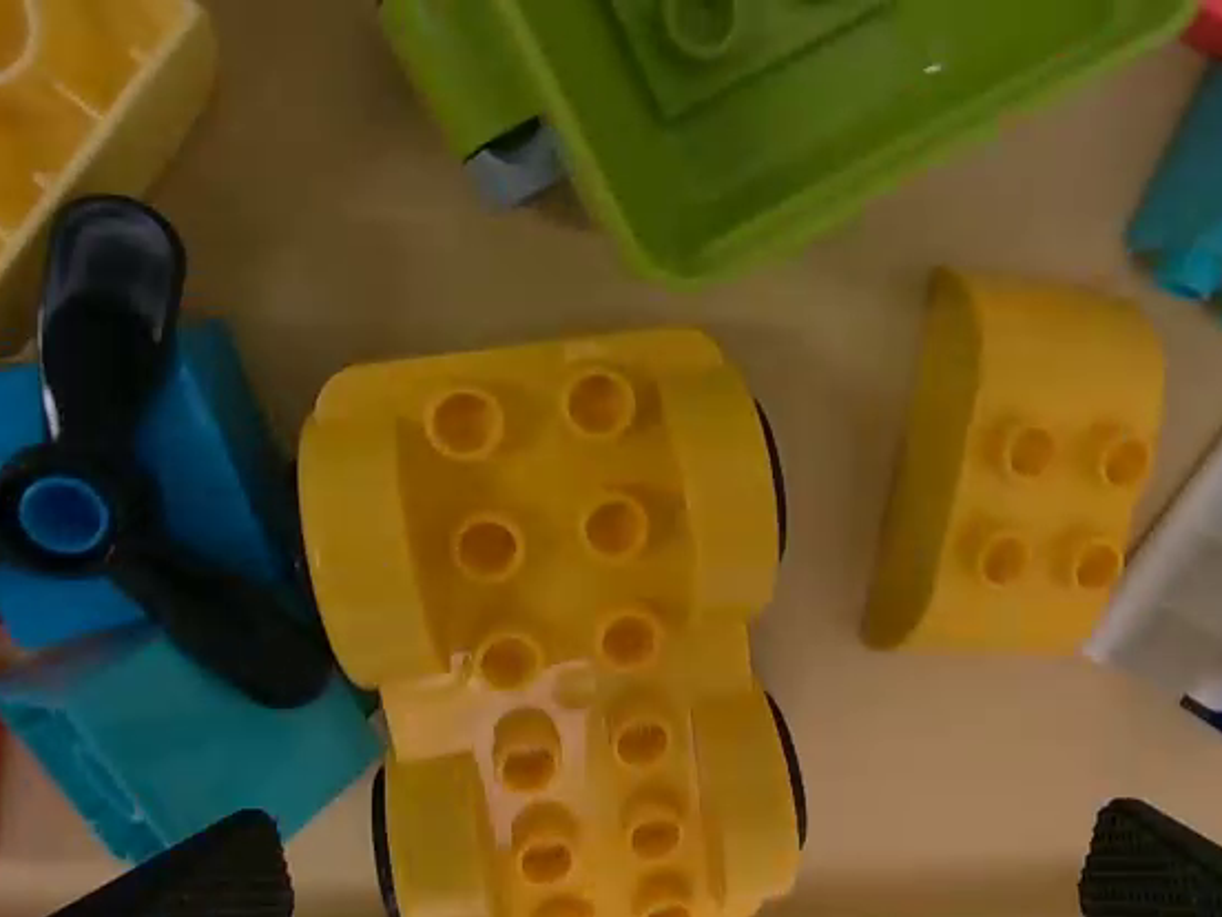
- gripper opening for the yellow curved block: 37 millimeters
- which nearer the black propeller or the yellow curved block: The black propeller
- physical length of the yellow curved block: 59 millimeters
